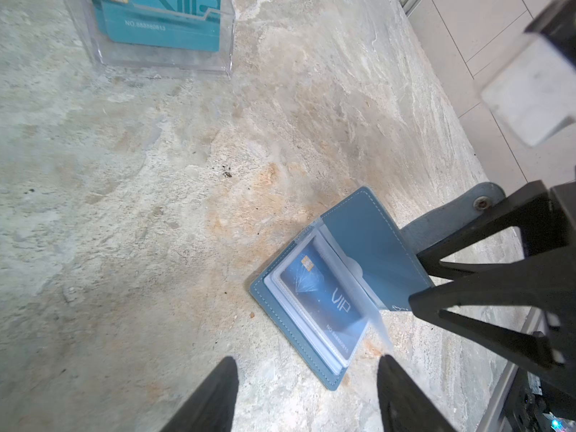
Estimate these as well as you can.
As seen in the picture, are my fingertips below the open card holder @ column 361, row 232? yes
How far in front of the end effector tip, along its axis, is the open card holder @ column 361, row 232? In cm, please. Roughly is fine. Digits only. 10
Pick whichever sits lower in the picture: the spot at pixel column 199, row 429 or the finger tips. the spot at pixel column 199, row 429
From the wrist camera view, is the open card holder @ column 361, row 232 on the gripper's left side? no
